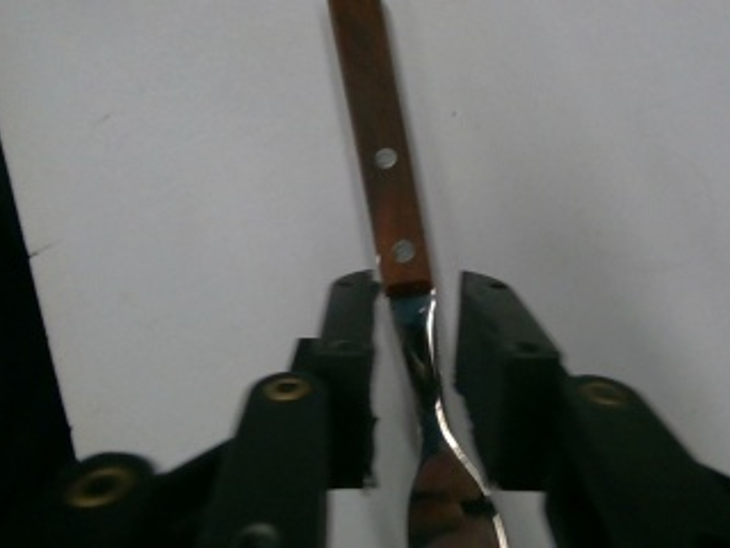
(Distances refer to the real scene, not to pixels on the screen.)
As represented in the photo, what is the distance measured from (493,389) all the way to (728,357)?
0.299 feet

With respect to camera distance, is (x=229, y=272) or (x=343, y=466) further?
(x=229, y=272)

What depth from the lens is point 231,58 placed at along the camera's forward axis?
0.510 ft

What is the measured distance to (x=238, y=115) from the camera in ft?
0.492

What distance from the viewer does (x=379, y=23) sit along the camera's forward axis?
13.0 centimetres

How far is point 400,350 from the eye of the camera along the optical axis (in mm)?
109

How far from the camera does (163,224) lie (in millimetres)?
142

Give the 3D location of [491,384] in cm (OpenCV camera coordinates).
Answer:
(2.0, 1.7, 7.7)

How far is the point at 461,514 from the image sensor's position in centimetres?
9.3

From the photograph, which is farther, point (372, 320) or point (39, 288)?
point (39, 288)

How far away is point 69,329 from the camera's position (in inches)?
5.32

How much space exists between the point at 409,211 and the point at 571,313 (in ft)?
0.180

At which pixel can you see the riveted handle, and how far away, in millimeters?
(379, 149), 120 millimeters

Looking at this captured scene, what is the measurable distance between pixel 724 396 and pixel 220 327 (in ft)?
0.433

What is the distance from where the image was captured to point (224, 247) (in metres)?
0.140

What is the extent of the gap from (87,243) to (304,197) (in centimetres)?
6.3

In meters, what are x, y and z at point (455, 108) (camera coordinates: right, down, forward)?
(0.027, -0.050, 0.148)

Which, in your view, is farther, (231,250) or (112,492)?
(231,250)
